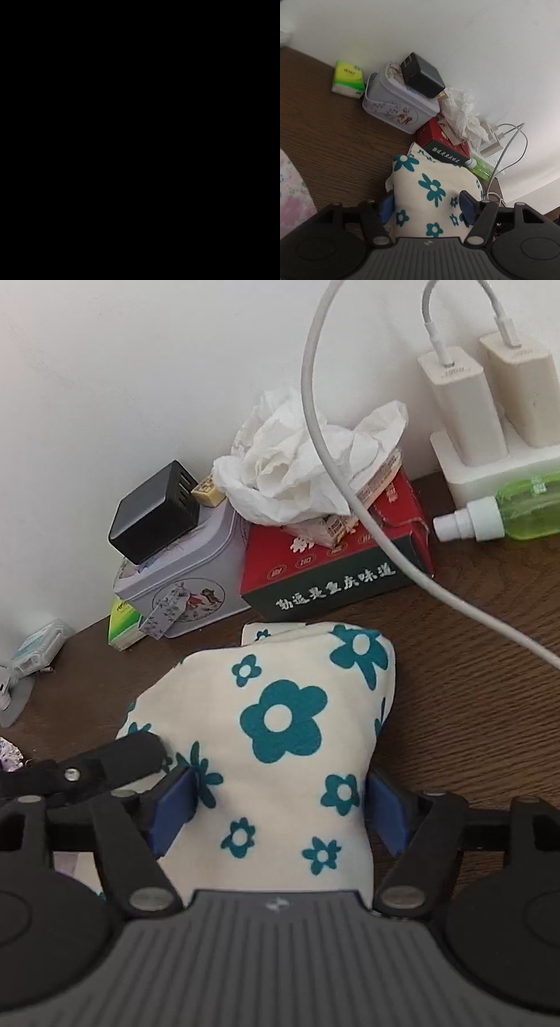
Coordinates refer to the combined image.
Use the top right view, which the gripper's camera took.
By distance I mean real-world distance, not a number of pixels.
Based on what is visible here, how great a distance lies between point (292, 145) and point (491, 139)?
35.7 cm

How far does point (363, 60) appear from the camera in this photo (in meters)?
0.233

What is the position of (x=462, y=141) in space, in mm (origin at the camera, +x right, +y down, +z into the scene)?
(76, 2, 280)

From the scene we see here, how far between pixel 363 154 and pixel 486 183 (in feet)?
1.074

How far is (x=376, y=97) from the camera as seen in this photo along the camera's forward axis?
207mm

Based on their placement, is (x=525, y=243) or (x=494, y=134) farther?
(x=494, y=134)

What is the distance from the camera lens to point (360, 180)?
16.2cm

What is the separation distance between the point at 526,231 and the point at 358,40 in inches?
11.43

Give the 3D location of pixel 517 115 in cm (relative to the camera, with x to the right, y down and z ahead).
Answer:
(24.3, -6.7, 35.0)

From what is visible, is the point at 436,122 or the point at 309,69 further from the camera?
the point at 436,122

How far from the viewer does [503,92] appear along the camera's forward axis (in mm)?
300

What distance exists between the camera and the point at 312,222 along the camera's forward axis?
0.062m

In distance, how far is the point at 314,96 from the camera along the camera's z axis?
171mm

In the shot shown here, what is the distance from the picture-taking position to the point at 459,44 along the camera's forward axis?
0.737 ft

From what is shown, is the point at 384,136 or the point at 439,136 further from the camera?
the point at 439,136

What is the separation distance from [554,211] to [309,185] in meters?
0.959

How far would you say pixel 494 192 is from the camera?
39.7 cm
